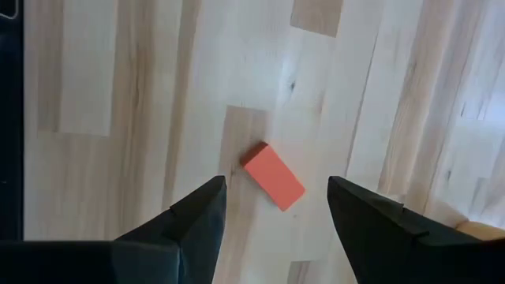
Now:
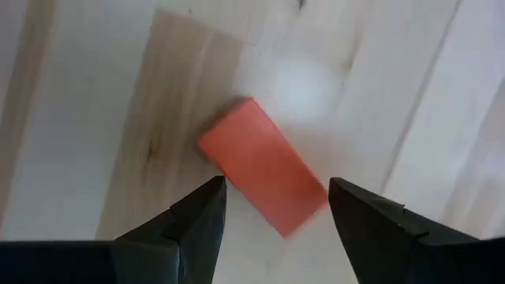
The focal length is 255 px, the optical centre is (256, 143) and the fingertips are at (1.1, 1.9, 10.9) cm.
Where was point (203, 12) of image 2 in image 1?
[248, 101]
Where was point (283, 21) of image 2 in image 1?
[286, 97]
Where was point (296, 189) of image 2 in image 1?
[290, 186]
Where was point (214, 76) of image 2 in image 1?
[257, 130]
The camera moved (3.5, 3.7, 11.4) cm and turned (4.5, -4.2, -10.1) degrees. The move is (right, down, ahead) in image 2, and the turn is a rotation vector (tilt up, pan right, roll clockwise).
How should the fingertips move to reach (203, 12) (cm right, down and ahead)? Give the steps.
Same point in image 1: (248, 101)
Lens distortion: small
Without the rotation = (248, 101) rotated by (-4.5, 4.2, 10.1) degrees = (272, 122)
Shift in y = 122 - 12 = 110 px
Pixels from centre = 122 - 143 = -21 px
Depth = (focal length · move down - pixels from centre · move ahead) / shift = (255 · 3.7 - (-21) · 11.4) / 110 = (943.5 - (-239.4)) / 110 = 1182.9 / 110 = 10.8 cm
Right of the camera = (x - centre x) · depth / focal length = (203 - 256) · 10.8 / 255 = -2.2 cm
Down from the camera = (y - centre y) · depth / focal length = (12 - 143) · 10.8 / 255 = -5.5 cm
From the fingertips = (right, down, depth) - fingertips = (-2.2, -5.5, 10.8) - (1.1, 1.9, 10.9) = (-3.3, -7.4, -0.1) cm
Between the fingers? no
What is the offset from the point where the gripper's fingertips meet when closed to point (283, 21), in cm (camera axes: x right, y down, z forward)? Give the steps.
Same point in image 1: (286, 97)
Lens distortion: small
Without the rotation = (286, 97) rotated by (-4.5, 4.2, 10.1) degrees = (311, 125)
Shift in y = 125 - 21 = 104 px
Pixels from centre = 125 - 143 = -18 px
Depth = (focal length · move down - pixels from centre · move ahead) / shift = (255 · 3.7 - (-18) · 11.4) / 104 = (943.5 - (-205.2)) / 104 = 1148.7 / 104 = 11.0 cm
Right of the camera = (x - centre x) · depth / focal length = (283 - 256) · 11.0 / 255 = 1.2 cm
Down from the camera = (y - centre y) · depth / focal length = (21 - 143) · 11.0 / 255 = -5.3 cm
From the fingertips = (right, down, depth) - fingertips = (1.2, -5.3, 11.0) - (1.1, 1.9, 10.9) = (0.1, -7.2, 0.1) cm
Between the fingers? no
